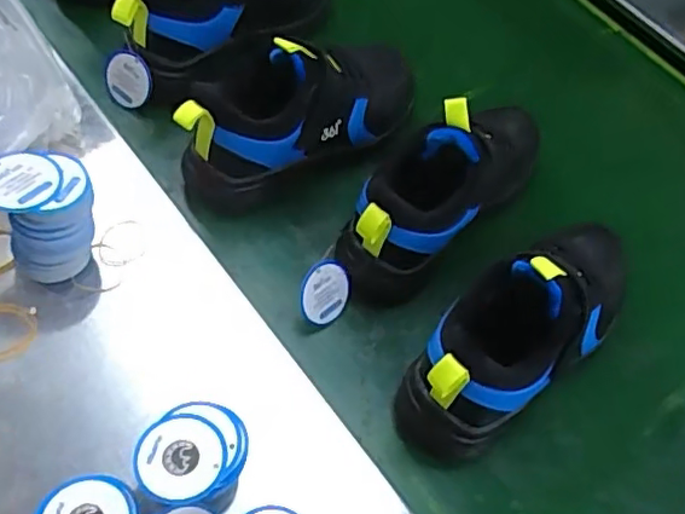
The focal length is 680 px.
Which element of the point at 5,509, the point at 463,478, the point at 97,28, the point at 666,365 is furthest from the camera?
the point at 97,28

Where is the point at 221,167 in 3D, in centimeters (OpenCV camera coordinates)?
(-9.4, -6.9, 53.2)

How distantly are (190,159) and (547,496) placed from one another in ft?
1.186

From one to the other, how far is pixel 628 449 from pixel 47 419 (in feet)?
1.308

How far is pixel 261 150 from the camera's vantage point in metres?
0.522

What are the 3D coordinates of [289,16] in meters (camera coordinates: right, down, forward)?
(-0.050, -0.228, 0.648)

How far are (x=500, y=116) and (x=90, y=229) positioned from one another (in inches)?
13.87

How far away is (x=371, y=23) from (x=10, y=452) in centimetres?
53.5

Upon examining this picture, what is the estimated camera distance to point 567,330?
43.1 centimetres

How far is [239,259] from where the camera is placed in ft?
1.779

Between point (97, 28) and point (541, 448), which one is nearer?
point (541, 448)

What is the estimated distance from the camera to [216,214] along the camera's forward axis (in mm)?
547

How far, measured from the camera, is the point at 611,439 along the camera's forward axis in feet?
1.622

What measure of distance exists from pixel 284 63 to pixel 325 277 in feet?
0.545

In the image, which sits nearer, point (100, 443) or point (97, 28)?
point (100, 443)

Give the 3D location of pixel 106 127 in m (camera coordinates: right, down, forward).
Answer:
(-0.192, -0.105, 0.560)

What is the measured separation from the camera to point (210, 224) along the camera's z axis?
54.8 cm

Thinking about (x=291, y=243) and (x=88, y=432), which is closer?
(x=88, y=432)

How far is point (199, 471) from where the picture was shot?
1.236 feet

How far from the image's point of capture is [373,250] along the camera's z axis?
493 millimetres

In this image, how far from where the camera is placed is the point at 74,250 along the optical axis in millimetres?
457

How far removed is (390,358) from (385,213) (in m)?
0.116

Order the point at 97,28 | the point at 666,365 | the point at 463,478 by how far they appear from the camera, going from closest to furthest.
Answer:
the point at 463,478 → the point at 666,365 → the point at 97,28
